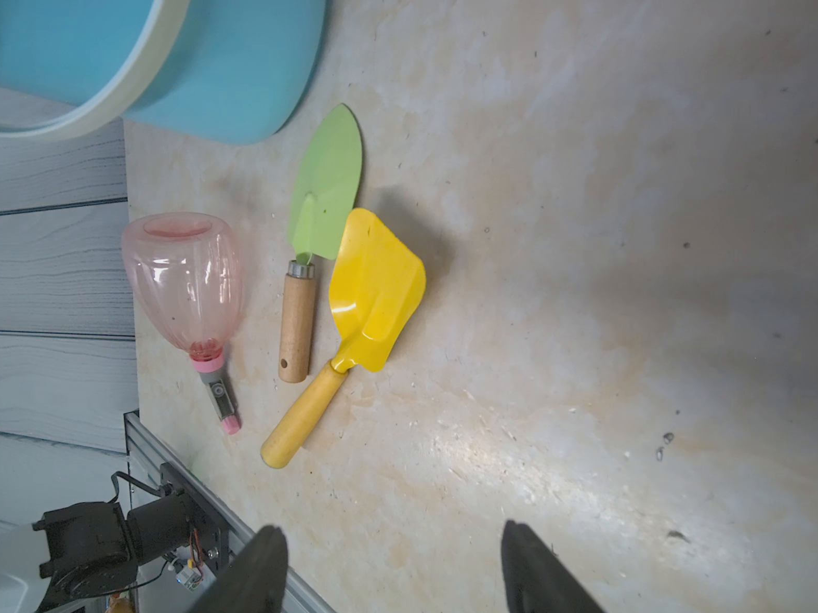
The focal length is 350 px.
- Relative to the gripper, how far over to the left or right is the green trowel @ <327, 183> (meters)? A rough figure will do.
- From here, 0.05 meters to the left.
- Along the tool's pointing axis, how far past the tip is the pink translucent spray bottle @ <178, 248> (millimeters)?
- Roughly 203 millimeters.
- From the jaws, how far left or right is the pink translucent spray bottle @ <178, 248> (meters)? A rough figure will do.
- 0.17 meters to the left, roughly.
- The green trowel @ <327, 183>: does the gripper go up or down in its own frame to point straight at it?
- For pointing at the green trowel @ <327, 183>, the required vertical shift in gripper coordinates is up.
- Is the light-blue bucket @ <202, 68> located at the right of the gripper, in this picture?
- no
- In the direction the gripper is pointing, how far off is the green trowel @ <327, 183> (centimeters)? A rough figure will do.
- 19 centimeters in the pointing direction.
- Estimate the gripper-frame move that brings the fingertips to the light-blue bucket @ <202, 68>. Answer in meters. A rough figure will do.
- Shift 0.11 meters to the left, 0.12 meters up and 0.17 meters forward.
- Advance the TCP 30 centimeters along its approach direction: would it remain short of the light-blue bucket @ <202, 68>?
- no
